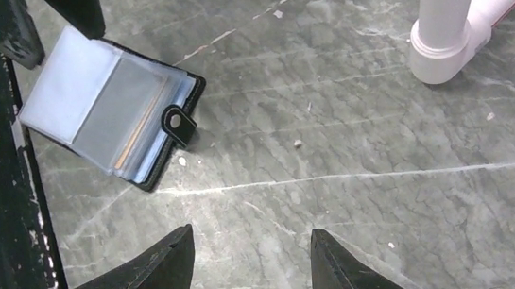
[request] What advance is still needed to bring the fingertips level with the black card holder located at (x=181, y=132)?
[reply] 14.9 cm more.
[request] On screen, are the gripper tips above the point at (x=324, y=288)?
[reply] Yes.
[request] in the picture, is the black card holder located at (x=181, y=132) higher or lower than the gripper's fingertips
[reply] In the picture, the black card holder located at (x=181, y=132) appears higher than the gripper's fingertips.
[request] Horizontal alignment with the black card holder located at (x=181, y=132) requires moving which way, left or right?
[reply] Left, as far as I can tell.
